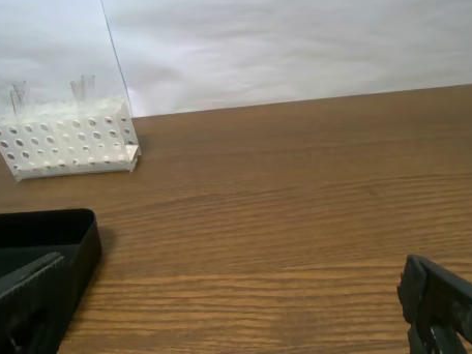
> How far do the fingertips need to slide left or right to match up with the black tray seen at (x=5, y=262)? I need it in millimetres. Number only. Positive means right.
-242
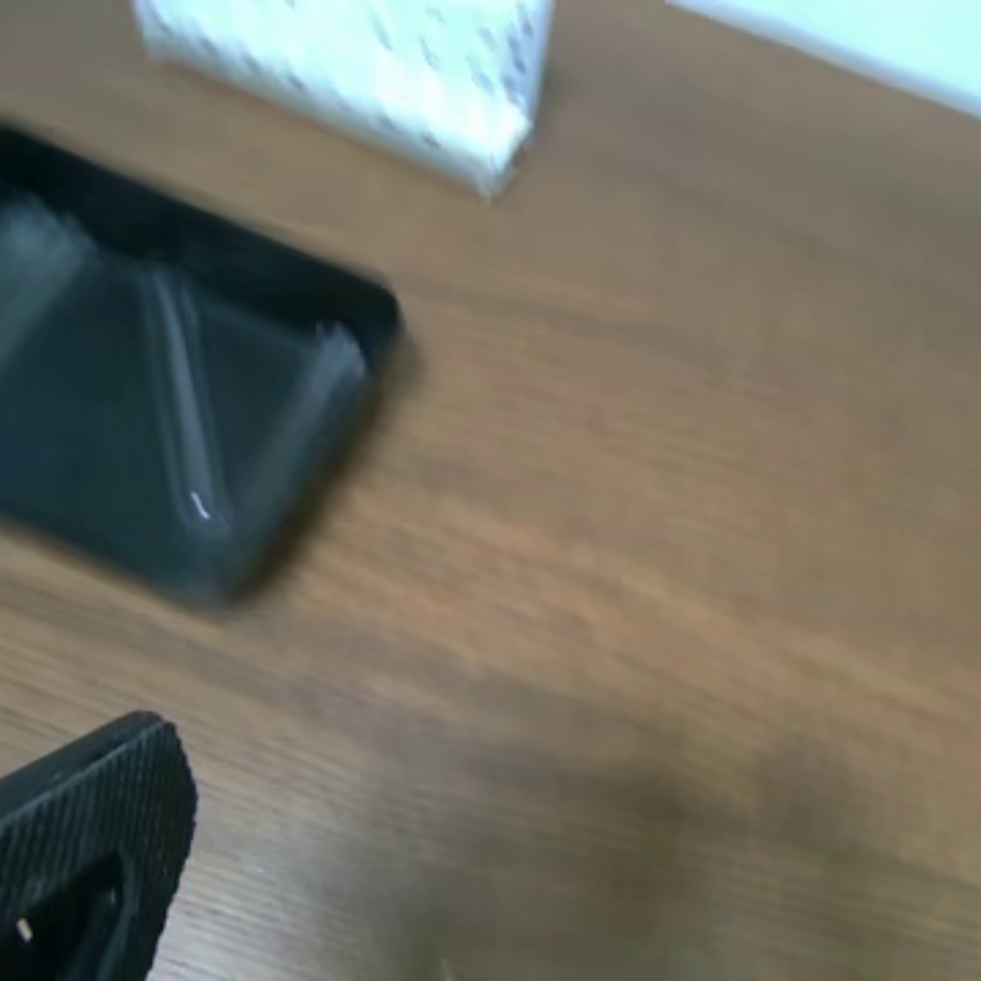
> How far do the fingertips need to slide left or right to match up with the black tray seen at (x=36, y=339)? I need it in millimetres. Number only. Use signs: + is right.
-216
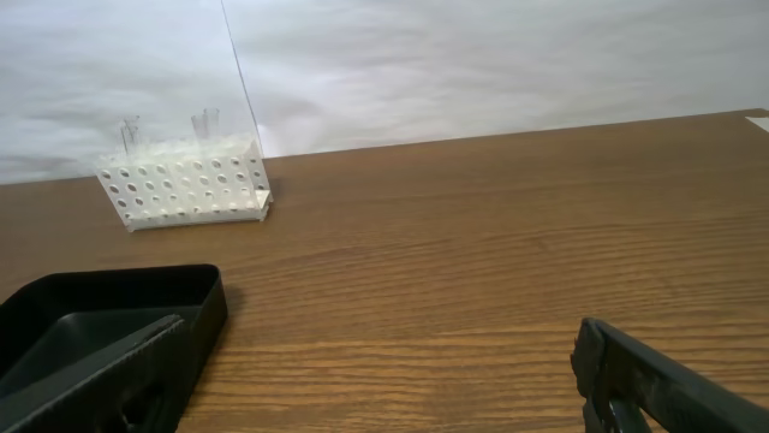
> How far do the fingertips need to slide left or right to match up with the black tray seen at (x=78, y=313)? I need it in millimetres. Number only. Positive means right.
-291
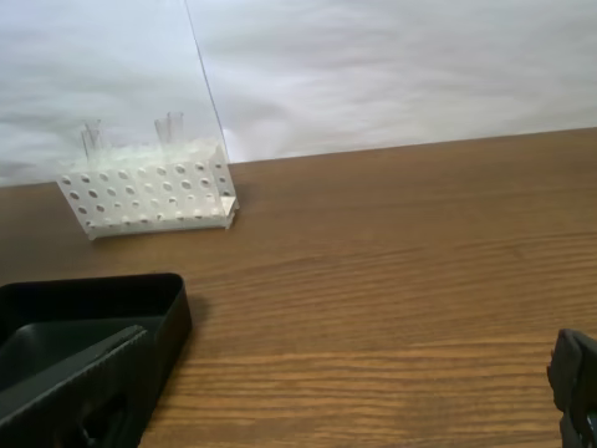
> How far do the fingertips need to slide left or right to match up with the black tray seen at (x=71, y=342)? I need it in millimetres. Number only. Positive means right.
-244
